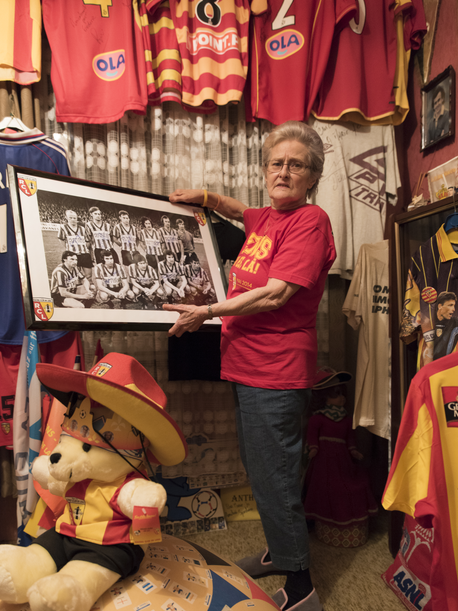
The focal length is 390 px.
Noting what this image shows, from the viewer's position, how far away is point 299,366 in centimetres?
121

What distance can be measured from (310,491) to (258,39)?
6.84 feet

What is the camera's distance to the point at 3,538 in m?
1.69

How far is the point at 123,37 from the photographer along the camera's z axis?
5.49 ft

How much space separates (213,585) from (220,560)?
122 mm

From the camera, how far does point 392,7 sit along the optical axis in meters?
1.87

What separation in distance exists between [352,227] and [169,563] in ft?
5.37

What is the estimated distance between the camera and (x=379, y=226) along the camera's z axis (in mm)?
1949

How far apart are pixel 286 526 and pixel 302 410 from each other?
0.36 metres

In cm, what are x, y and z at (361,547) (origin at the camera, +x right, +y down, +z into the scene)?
(57, 105, 165)

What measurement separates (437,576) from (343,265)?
129 cm

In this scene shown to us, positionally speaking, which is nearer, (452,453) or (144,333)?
(452,453)

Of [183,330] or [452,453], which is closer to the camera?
[452,453]

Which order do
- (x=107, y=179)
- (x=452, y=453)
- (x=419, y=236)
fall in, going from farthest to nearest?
(x=107, y=179), (x=419, y=236), (x=452, y=453)

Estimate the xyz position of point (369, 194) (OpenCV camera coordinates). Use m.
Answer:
(0.71, -0.55, 1.95)

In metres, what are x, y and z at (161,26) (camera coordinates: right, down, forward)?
(-0.30, -1.23, 1.72)

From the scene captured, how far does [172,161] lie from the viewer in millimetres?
1836

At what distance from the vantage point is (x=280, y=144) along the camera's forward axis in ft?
4.16

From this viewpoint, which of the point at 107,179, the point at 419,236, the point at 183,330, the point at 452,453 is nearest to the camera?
the point at 452,453

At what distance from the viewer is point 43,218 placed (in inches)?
47.5

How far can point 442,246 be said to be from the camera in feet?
4.29

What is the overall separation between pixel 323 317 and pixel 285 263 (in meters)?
0.93

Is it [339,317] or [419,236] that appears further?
[339,317]
